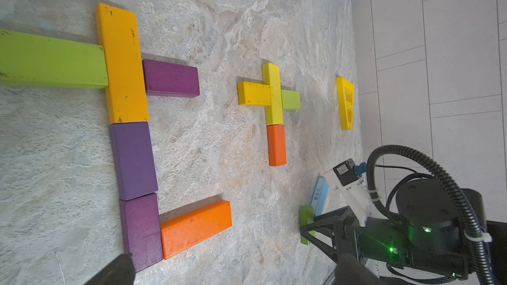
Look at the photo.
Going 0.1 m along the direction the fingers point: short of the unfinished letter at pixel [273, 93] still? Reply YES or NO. YES.
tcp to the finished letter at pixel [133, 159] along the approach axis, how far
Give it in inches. In the gripper's forward direction, the gap from the tips to the finished letter at pixel [133, 159] measures 4 in.
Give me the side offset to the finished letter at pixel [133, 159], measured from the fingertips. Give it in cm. Measured sideways from the fingers, the position of the finished letter at pixel [133, 159] is 9 cm to the left.
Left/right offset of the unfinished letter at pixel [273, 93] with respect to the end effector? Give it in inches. The side offset from the fingertips to the unfinished letter at pixel [273, 93] works out to 2 in to the right.
